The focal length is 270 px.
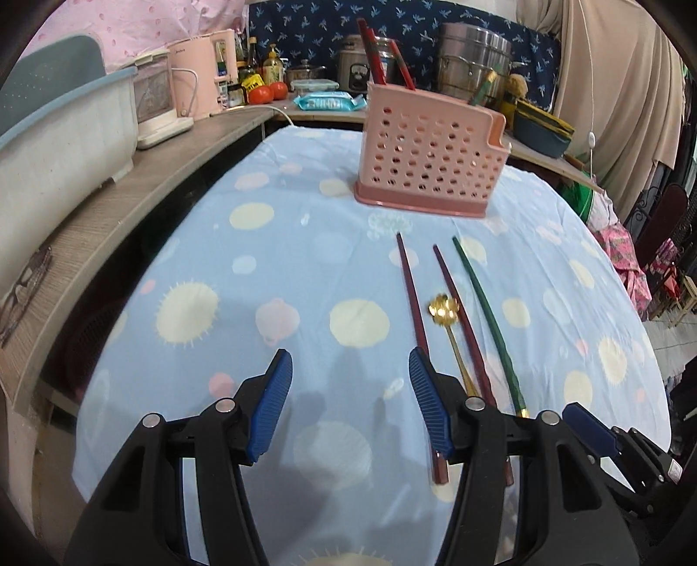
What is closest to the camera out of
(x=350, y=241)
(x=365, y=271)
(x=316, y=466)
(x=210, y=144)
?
(x=316, y=466)

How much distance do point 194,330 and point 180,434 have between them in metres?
0.146

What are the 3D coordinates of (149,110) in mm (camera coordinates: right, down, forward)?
(-428, -369, 360)

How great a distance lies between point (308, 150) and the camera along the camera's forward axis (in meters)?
0.426

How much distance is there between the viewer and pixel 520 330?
212mm

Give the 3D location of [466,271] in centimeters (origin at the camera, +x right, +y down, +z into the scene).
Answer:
(12.0, -1.2, 25.8)

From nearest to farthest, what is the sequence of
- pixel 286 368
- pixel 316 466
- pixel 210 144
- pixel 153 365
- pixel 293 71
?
pixel 286 368 < pixel 316 466 < pixel 153 365 < pixel 210 144 < pixel 293 71

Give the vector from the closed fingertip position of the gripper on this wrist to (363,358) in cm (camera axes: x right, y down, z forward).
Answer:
(1.0, 2.0, 5.8)

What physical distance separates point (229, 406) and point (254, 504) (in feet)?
0.341

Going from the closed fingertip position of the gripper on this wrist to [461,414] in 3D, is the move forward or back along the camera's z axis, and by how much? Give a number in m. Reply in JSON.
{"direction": "back", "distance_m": 0.058}

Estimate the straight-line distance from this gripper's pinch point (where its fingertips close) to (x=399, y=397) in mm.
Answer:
68

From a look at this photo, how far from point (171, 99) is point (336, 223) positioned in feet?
1.803

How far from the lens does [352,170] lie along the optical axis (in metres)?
0.385

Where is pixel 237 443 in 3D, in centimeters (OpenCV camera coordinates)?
(-3.2, 4.6, 6.2)

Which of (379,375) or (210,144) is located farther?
(210,144)

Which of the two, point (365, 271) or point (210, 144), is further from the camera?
point (210, 144)

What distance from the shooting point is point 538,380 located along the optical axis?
0.583 ft

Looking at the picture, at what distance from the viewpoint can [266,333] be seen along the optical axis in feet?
0.638

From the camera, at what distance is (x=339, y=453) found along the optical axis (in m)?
0.142

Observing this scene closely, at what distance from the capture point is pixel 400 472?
13.5cm

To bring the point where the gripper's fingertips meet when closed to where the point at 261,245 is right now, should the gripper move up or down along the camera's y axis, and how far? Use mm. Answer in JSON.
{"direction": "up", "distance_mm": 72}

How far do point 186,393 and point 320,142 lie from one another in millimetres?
469

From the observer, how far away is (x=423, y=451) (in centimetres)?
14.4

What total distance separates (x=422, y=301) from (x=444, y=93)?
864mm

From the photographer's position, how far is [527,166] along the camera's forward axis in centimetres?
64.7

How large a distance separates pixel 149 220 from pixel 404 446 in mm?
379

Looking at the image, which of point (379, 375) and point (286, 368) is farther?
point (379, 375)
